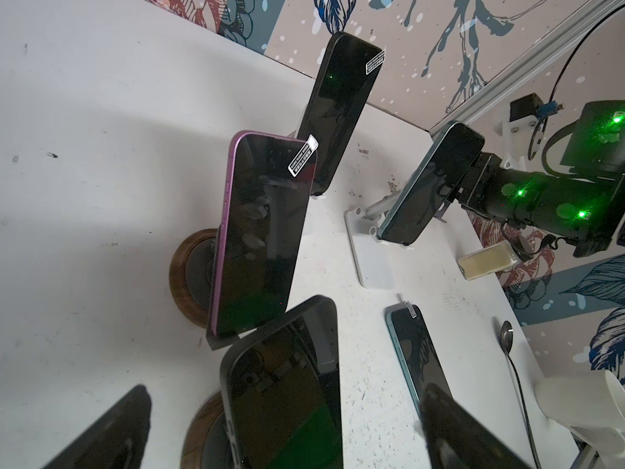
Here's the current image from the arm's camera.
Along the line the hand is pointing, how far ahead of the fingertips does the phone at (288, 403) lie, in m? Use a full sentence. Moving straight along its axis, the tool tip reaches the level of the phone at (288, 403) after 0.027 m.
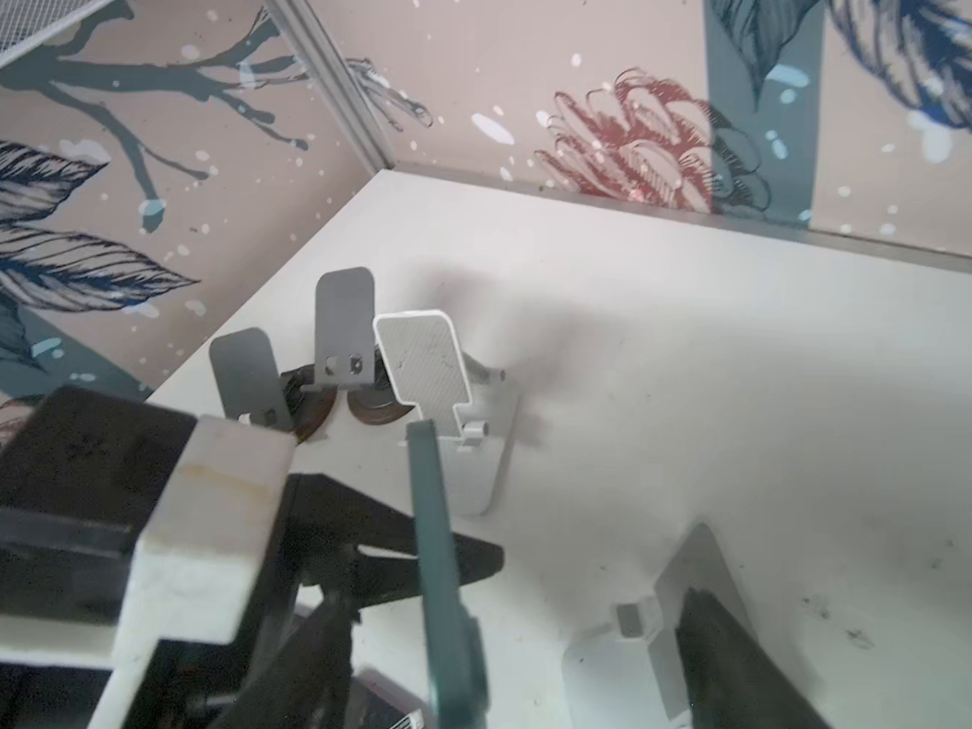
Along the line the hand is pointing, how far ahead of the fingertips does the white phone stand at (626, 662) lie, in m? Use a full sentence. Moving straight along its axis, the tool tip reaches the level of the white phone stand at (626, 662) after 0.109 m.
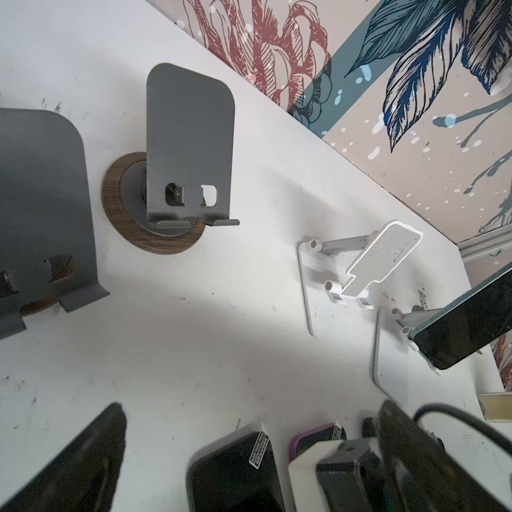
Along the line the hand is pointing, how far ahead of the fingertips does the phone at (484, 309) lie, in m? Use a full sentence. Moving straight along its axis, the tool tip reaches the level of the phone at (484, 309) after 0.200 m.
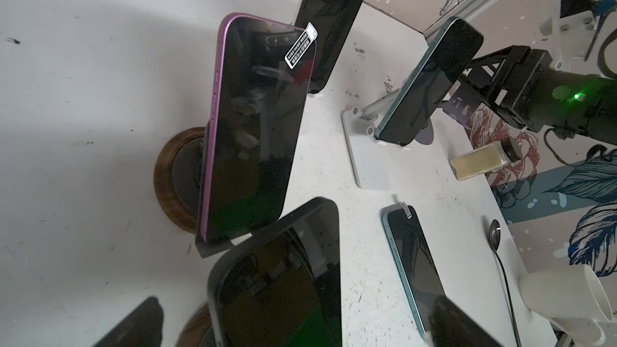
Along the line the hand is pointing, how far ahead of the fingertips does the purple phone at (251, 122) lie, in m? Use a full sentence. Moving straight along its axis, the tool tip reaches the level of the purple phone at (251, 122) after 0.104 m.
